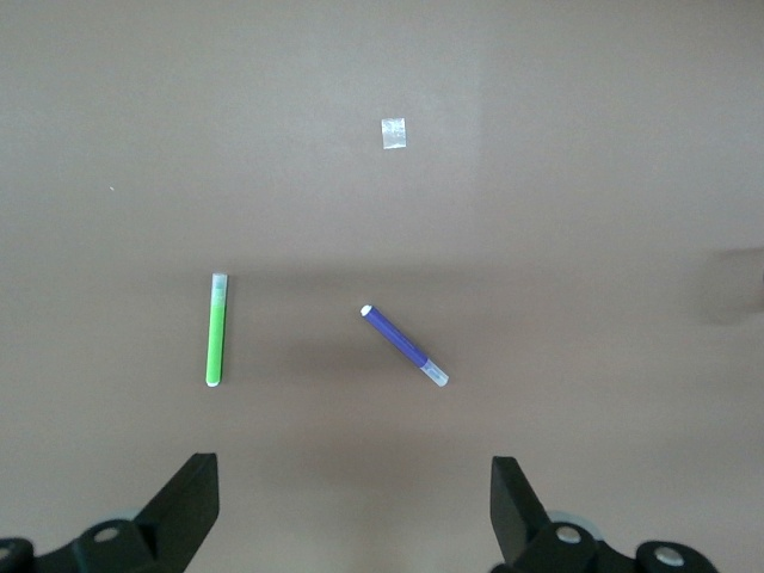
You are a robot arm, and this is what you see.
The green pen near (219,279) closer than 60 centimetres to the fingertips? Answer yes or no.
yes
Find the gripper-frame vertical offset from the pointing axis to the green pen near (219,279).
4.5 centimetres up
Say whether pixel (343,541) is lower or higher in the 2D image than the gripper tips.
lower
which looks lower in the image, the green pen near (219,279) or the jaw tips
the jaw tips
